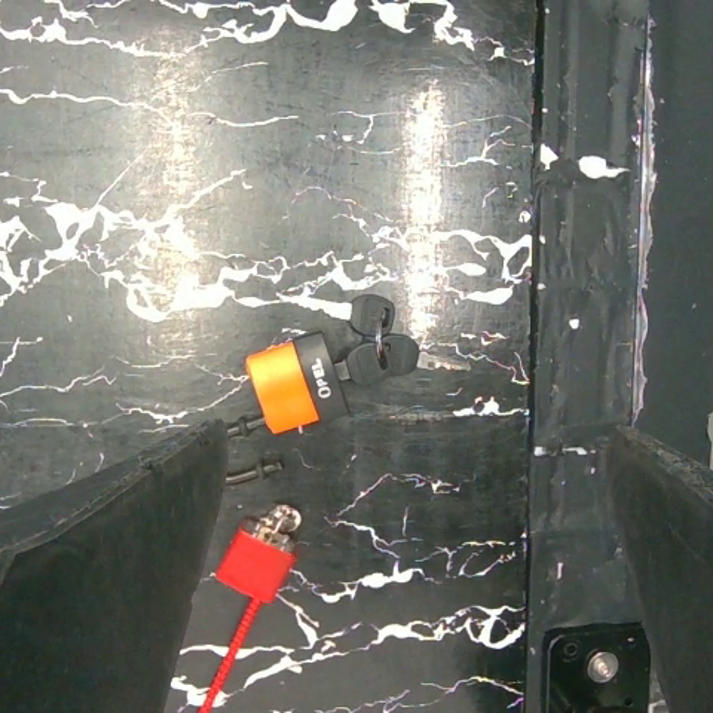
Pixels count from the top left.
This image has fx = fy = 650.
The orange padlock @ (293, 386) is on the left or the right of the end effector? left
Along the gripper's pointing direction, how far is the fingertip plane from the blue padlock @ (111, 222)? not found
